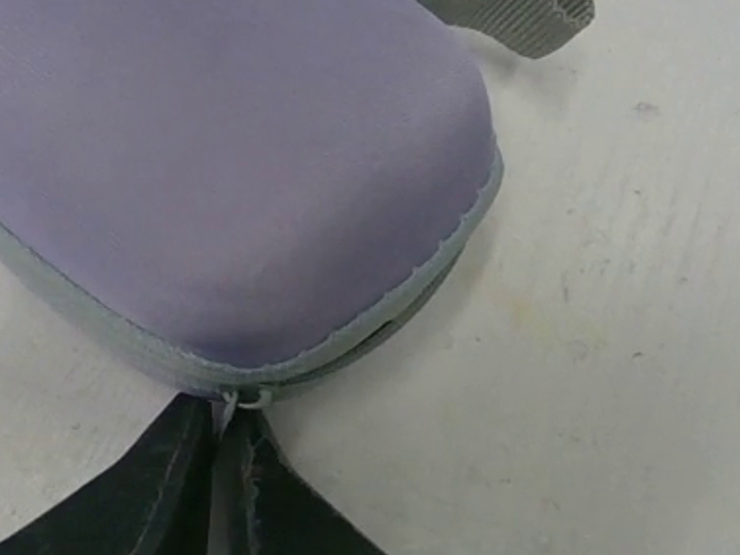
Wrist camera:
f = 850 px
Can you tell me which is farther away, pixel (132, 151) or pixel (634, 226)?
Pixel (634, 226)
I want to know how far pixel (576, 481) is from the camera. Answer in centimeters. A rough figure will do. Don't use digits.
Sixteen centimetres
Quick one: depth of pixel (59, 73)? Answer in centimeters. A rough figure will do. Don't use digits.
Eleven centimetres
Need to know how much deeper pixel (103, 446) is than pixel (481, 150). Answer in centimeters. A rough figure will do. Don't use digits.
Three centimetres
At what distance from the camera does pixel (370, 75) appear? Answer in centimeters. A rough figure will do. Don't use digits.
Twelve centimetres
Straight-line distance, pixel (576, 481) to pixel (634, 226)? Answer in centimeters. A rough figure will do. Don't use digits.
Five centimetres
